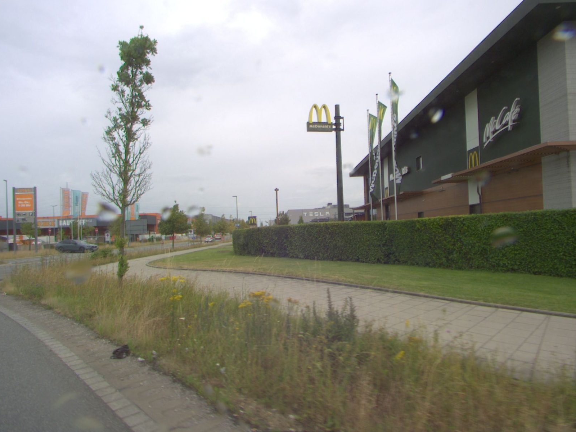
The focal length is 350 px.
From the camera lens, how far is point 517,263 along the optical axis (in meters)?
9.61

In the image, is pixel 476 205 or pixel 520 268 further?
pixel 476 205

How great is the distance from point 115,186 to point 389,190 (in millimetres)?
34058

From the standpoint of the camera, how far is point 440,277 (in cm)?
966

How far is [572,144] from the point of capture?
12423mm

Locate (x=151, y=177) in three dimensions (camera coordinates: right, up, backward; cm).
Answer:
(-330, 89, -861)

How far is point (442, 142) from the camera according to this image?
24.7 meters

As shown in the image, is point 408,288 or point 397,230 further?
point 397,230

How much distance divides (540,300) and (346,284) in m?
3.95

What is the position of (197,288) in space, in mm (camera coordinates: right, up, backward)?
(-2201, -1695, -8621)

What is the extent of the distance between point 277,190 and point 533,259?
97.7 ft

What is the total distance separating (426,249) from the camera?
11.7m

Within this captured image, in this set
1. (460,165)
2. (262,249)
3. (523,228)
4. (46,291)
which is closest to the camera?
(46,291)

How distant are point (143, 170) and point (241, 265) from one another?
6.38 metres

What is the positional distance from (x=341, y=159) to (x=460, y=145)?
33475 mm

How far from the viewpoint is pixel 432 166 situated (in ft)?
87.0

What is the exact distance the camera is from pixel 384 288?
8038 millimetres

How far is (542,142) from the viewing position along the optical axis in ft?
48.9

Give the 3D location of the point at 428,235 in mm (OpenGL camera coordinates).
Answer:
(4611, -623, -11522)

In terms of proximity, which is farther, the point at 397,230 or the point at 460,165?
the point at 460,165

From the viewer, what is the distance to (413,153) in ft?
101

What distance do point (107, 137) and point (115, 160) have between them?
752mm

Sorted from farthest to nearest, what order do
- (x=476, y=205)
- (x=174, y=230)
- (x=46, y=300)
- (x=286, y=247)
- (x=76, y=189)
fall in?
1. (x=76, y=189)
2. (x=174, y=230)
3. (x=476, y=205)
4. (x=286, y=247)
5. (x=46, y=300)
